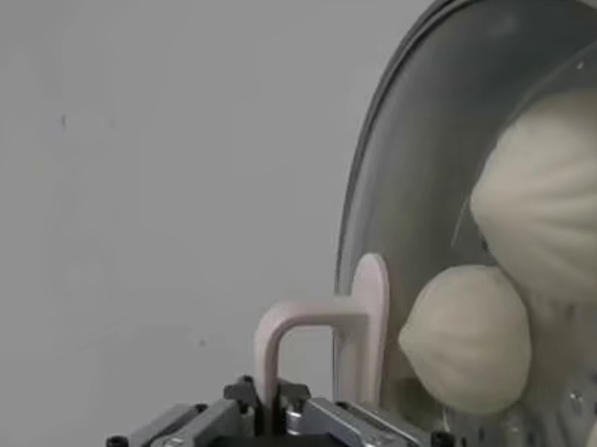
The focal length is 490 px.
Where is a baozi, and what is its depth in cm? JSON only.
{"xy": [464, 333], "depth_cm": 24.3}
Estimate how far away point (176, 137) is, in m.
0.482
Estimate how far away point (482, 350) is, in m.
0.238
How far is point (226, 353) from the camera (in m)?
0.523
